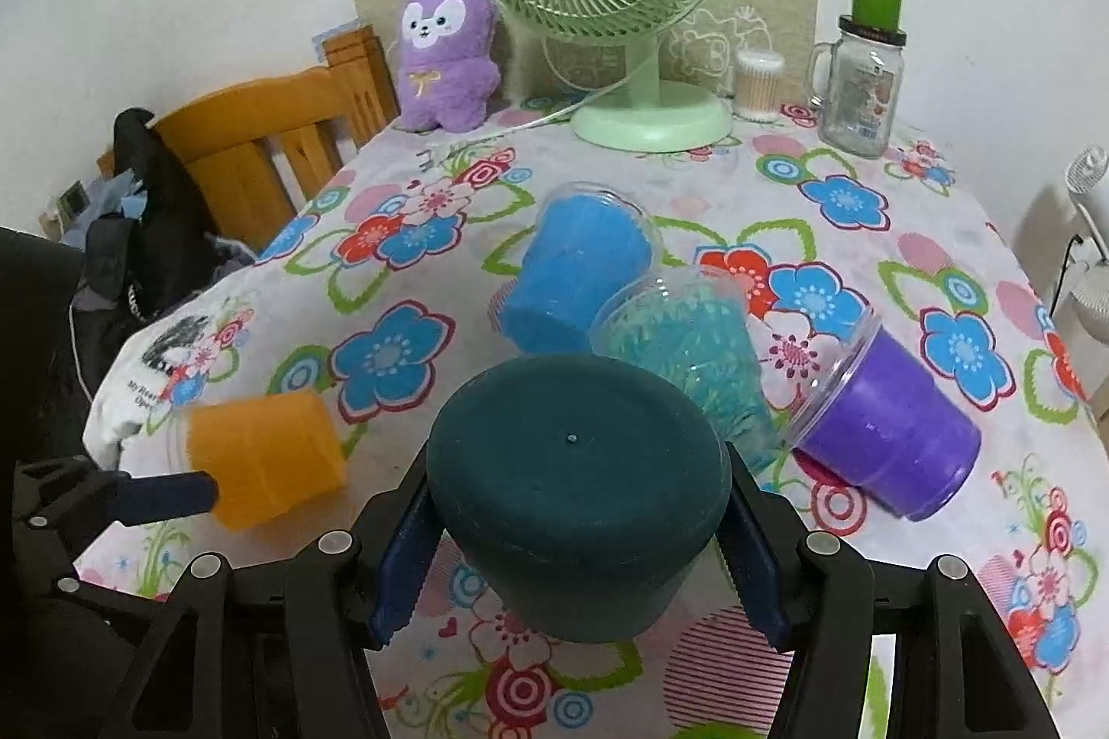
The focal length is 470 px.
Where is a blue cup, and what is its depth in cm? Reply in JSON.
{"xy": [593, 243], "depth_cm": 23.6}
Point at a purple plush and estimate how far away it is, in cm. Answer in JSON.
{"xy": [450, 77], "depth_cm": 46.2}
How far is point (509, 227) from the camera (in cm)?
35.6
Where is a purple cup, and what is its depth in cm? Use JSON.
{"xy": [878, 421], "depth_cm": 14.9}
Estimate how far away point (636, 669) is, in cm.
15.0
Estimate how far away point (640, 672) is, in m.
0.149
